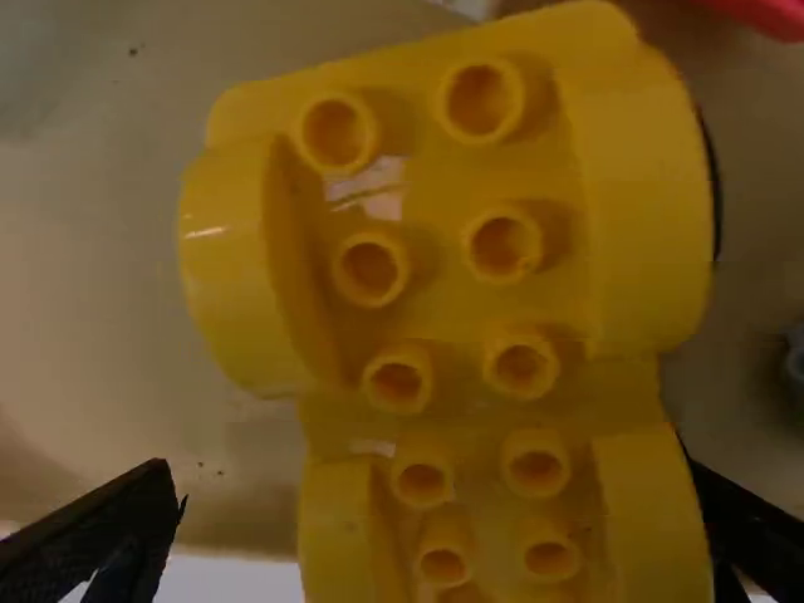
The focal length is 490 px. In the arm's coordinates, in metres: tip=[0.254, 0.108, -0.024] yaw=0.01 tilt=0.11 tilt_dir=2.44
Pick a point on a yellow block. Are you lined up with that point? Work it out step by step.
Yellow block: at (434, 315)
Going straight down, the gripper lands at: (415, 484)
Offset right in the picture ≈ 0.003 m
Offset up in the picture ≈ 0.044 m
Picture right, in the arm's axes = (cos(yaw), sin(yaw)) = (cos(0.01), sin(0.01)) = (1.000, 0.010)
Picture up, in the arm's axes = (-sin(yaw), cos(yaw)) = (-0.010, 1.000)
Move = offset right × picture right + offset up × picture up = 0.003 × (1.000, 0.010) + 0.044 × (-0.010, 1.000) = (0.003, 0.044) m
Goal = tip + move = (0.254, 0.108) + (0.003, 0.044) = (0.257, 0.152) m
Distance to move = √(0.003² + 0.044²) = 0.044 m
Lined up (within 0.02 m)? 0.044 ≥ 0.02, so no
